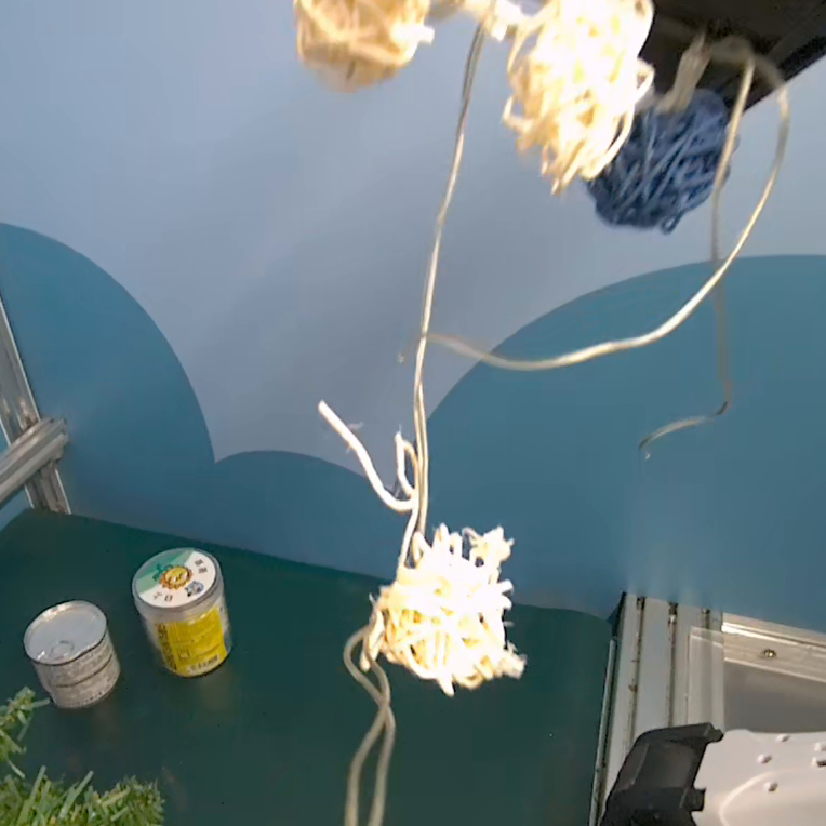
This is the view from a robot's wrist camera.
The real-world width of the silver can at (70, 649) is close to 6.8 centimeters.
The yellow label is at a depth of 67.0 centimeters.
